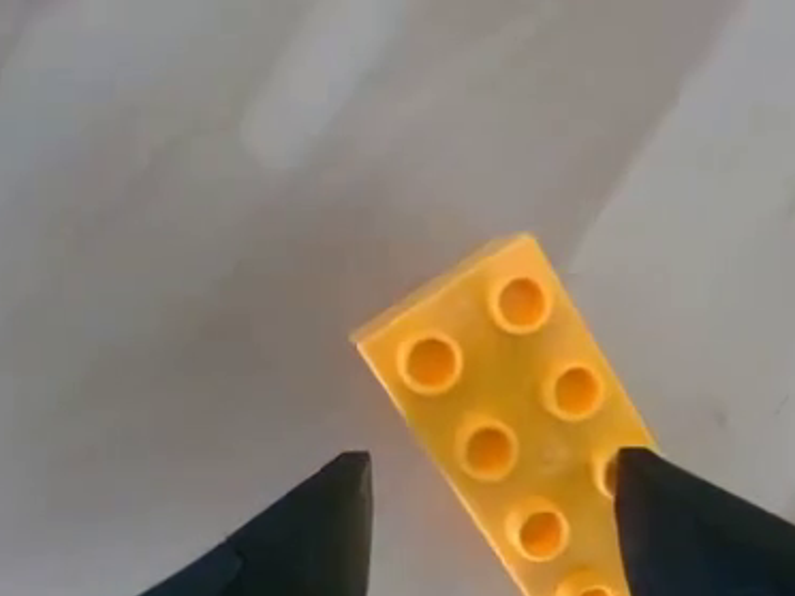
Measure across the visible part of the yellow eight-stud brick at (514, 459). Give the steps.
Real span ≈ 3.1 cm
Edges: (456, 496), (623, 391)
Apparent span = √((623 - 456)² + (496 - 391)²) = 197 px
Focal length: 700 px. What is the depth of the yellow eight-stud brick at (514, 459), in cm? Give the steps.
Depth = focal length · real span / apparent span = 700 · 3.1 / 197 = 11.0 cm
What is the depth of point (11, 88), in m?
0.107
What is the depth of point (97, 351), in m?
0.115
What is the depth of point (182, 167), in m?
0.113
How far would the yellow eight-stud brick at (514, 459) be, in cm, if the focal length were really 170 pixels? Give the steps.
Depth = focal length · real span / apparent span = 170 · 3.1 / 197 = 2.7 cm
